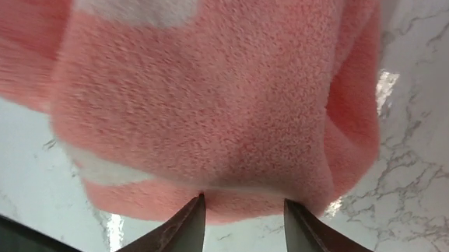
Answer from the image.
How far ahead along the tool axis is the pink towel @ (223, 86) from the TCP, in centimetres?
~1.3 centimetres.

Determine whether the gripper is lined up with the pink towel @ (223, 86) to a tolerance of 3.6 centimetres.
No.

